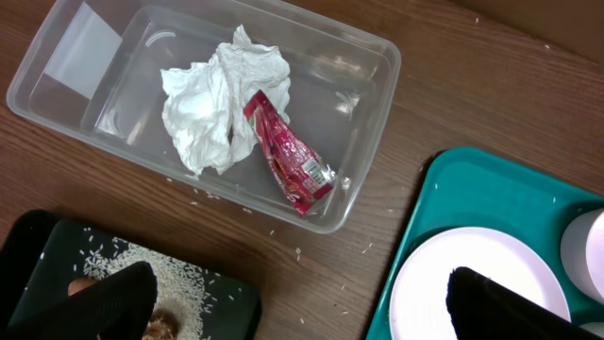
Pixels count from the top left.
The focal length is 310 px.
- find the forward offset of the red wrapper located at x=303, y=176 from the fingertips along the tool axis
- Approximately 0.235 metres
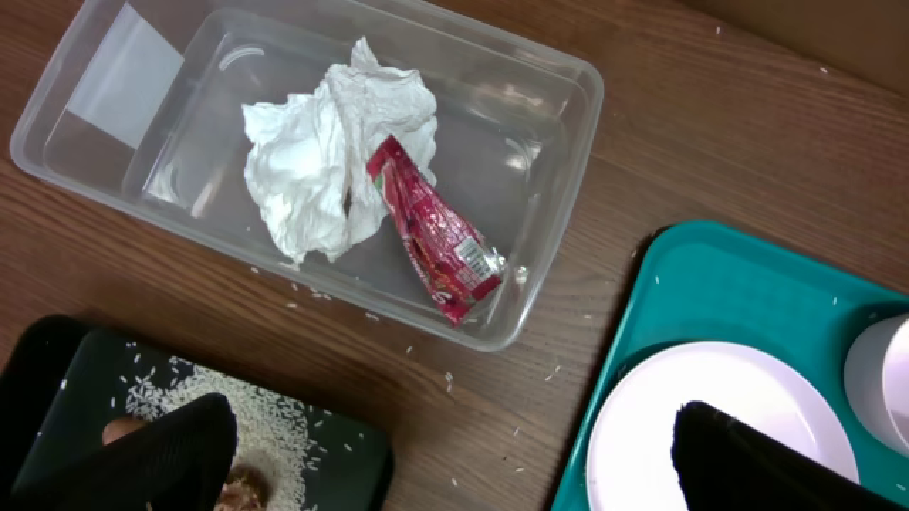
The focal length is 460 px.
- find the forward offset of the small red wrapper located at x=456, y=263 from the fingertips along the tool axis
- Approximately 0.236 metres
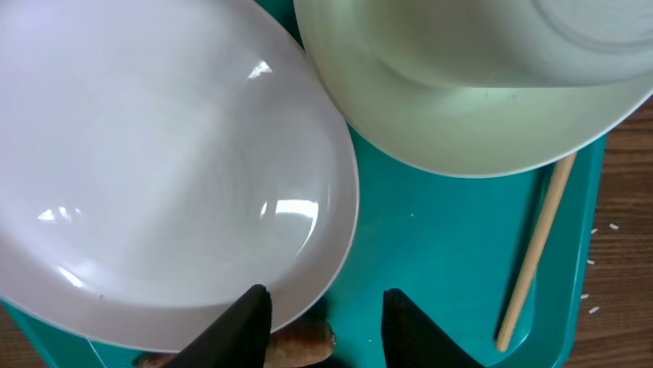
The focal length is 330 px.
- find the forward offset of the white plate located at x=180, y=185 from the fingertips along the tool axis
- Approximately 0.070 metres
